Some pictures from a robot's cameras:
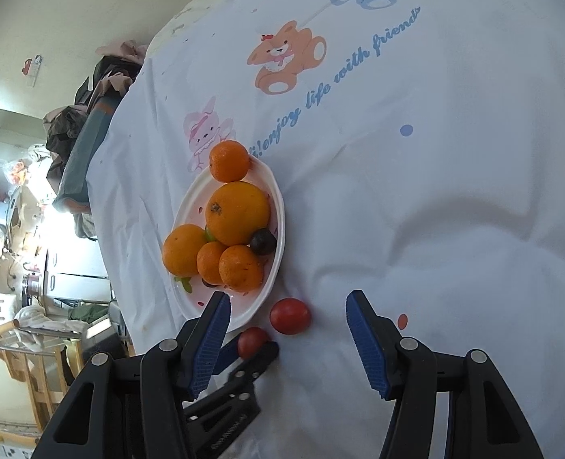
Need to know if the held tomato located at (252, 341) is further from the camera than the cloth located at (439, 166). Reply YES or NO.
YES

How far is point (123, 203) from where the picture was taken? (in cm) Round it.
47

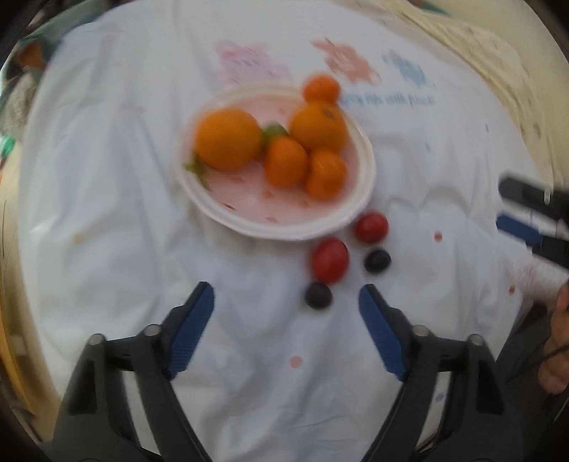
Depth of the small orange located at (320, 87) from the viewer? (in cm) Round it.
20

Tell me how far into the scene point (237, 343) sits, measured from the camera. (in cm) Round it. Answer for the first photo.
22

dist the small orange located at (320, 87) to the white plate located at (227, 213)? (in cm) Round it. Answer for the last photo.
16

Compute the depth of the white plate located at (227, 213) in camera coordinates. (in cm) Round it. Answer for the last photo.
17

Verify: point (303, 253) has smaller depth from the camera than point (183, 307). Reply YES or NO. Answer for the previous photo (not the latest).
YES

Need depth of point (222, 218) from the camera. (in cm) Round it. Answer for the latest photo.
16

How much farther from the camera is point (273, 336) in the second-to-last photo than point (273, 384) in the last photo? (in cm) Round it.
7

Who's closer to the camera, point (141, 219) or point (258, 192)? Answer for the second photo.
point (141, 219)

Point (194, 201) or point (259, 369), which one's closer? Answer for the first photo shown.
point (259, 369)

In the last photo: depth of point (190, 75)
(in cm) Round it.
23

